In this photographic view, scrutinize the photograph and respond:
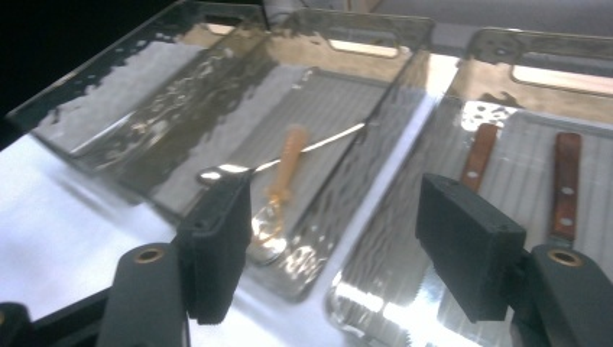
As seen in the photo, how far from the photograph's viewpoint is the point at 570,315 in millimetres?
50

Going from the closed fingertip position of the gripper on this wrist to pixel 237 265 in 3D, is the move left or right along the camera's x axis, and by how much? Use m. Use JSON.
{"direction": "left", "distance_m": 0.027}

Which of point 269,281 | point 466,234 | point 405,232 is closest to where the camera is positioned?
point 466,234

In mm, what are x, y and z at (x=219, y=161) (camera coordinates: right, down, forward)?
(-89, -13, 320)

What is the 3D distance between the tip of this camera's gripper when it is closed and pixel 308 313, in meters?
0.14

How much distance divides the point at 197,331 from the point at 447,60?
37.0 cm

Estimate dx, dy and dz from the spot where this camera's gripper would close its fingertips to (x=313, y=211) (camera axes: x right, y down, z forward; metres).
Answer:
(-0.005, 0.016, 0.074)

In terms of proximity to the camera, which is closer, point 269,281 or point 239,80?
point 269,281

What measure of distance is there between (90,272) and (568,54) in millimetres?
434

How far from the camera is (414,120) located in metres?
0.31

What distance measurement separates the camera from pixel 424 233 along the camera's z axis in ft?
0.32

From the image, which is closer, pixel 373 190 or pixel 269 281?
pixel 269 281

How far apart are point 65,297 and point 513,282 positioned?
0.33 m

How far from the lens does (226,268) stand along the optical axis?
0.246ft

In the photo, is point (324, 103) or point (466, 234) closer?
point (466, 234)

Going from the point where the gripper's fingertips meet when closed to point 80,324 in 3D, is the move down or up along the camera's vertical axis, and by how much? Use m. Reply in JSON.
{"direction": "down", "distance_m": 0.023}

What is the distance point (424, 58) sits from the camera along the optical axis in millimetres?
282

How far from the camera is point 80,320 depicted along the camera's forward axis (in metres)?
0.06

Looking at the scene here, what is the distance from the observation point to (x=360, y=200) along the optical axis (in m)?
0.26

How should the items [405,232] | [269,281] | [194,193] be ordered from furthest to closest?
1. [194,193]
2. [405,232]
3. [269,281]

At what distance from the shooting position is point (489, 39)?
0.26m

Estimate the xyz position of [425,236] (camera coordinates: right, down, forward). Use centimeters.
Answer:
(3.6, 1.9, 9.6)

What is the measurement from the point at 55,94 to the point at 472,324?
455 millimetres

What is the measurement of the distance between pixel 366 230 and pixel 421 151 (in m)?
0.08

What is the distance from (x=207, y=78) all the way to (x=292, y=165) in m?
0.14

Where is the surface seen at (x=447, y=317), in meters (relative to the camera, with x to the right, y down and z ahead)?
(0.090, 0.092, 0.200)

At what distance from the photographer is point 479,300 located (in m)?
0.07
